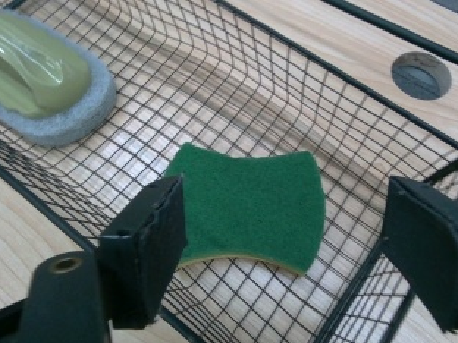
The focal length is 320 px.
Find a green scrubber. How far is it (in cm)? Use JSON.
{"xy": [254, 198], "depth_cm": 19.2}
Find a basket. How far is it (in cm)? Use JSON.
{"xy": [229, 91], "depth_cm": 25.3}
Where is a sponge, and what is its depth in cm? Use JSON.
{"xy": [53, 126], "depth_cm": 21.5}
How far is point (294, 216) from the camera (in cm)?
18.8
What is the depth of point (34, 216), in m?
0.214
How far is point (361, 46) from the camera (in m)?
0.271
